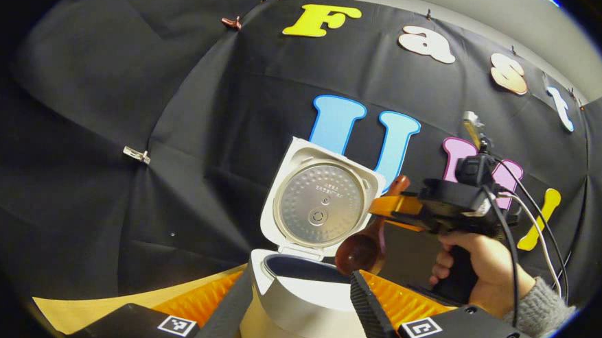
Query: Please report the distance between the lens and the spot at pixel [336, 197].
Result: 472 millimeters
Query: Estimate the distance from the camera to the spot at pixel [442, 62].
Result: 611 millimeters
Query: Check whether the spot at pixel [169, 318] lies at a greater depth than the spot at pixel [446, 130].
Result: no
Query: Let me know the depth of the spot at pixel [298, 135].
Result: 647 millimeters
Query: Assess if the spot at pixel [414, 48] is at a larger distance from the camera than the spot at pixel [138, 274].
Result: yes
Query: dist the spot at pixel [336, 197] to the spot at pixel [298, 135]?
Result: 268 millimeters
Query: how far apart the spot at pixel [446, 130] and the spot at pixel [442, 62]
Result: 345 millimeters
